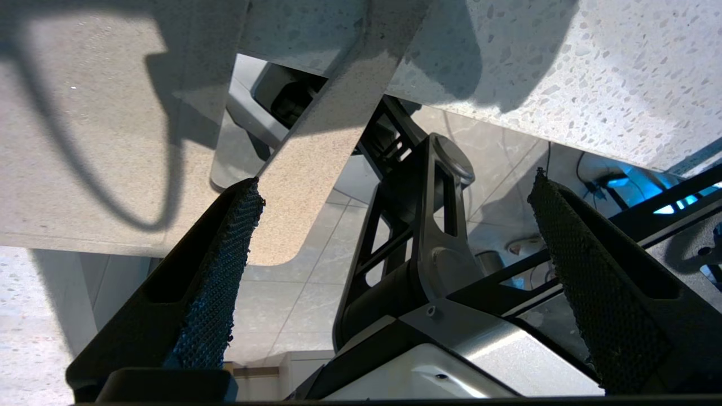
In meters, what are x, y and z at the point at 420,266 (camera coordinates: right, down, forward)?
(0.064, 0.067, 0.396)

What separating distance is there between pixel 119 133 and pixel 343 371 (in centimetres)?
32.0

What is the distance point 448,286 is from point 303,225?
9.94 inches

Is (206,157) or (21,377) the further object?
(21,377)

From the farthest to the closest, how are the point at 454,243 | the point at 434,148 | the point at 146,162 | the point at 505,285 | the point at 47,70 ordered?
1. the point at 434,148
2. the point at 454,243
3. the point at 505,285
4. the point at 146,162
5. the point at 47,70

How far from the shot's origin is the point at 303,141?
5.25 inches

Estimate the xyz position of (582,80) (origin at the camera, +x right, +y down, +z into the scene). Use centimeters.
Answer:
(8.5, -4.8, 13.7)

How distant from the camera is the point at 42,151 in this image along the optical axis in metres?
0.123

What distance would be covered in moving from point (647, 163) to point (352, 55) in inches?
6.66

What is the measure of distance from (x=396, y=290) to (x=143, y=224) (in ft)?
0.973

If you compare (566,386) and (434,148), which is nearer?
(566,386)

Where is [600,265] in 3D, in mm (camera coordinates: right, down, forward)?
(56, 14, 85)

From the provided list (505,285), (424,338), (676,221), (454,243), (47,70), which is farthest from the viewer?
(454,243)

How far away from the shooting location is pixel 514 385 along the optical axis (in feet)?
0.922

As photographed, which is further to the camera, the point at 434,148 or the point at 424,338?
the point at 434,148

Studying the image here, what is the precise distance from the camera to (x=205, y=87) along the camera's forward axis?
0.114 meters

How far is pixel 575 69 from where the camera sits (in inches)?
5.23

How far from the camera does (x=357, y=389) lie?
0.342 meters

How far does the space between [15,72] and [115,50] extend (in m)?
0.029

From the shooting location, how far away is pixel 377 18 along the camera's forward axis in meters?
0.105

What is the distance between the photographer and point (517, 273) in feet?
0.825

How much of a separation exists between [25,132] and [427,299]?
1.084 ft

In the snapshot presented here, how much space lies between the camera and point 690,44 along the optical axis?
13.2 centimetres
